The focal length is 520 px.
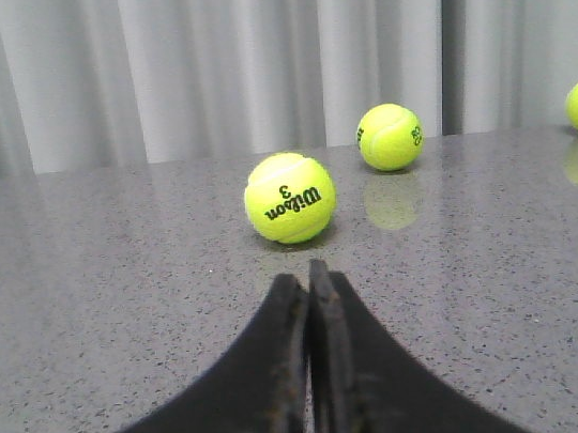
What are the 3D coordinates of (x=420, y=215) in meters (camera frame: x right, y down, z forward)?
(0.107, -0.001, 0.424)

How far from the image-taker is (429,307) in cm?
29.8

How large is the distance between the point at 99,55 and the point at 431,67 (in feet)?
1.33

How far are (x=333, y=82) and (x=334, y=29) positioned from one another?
0.205 ft

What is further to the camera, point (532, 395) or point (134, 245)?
point (134, 245)

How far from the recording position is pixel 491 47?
622mm

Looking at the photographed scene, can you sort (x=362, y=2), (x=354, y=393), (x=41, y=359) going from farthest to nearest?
1. (x=362, y=2)
2. (x=41, y=359)
3. (x=354, y=393)

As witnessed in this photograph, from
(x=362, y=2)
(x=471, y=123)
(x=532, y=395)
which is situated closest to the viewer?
(x=532, y=395)

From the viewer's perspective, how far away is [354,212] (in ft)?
1.46

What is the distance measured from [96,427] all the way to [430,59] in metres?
0.54

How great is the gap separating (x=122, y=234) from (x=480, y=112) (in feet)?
1.50

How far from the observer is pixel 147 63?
2.046ft

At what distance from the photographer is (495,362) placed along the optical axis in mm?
250

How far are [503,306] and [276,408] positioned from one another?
25.7cm

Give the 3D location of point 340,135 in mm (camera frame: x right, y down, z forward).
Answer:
(66, -103, 658)

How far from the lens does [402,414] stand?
0.218 feet

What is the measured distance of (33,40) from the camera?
2.016 feet

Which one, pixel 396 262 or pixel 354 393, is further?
pixel 396 262

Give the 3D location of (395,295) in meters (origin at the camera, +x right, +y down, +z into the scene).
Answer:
(0.064, 0.047, 0.314)

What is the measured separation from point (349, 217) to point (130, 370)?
0.717 ft

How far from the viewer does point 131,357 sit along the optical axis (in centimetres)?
28.9

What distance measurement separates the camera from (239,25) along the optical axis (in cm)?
60.8

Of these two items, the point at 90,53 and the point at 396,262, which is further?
the point at 90,53
